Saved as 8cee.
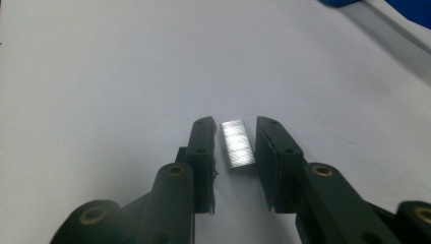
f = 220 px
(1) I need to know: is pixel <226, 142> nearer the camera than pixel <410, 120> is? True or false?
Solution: true
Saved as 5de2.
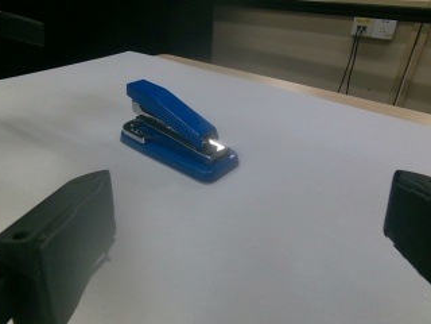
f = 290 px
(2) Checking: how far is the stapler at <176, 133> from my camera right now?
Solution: 27.9 cm
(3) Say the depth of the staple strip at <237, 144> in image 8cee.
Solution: 9.6 cm
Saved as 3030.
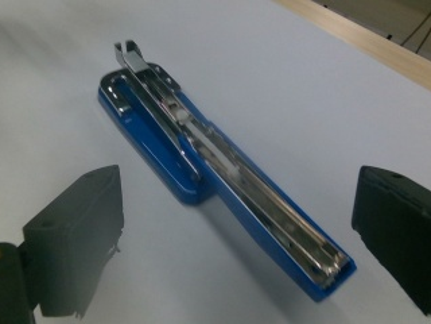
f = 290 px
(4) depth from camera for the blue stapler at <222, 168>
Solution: 16.2 cm
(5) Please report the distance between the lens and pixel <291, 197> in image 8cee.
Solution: 7.1 cm
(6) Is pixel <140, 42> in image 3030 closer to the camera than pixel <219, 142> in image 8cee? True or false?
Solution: false
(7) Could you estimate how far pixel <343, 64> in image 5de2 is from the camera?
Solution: 137.6 cm
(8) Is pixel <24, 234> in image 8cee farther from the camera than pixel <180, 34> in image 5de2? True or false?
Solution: false
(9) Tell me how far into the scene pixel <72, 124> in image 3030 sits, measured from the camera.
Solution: 21.6 cm
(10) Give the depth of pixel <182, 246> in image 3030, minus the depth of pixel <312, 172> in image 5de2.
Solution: -10.3 cm
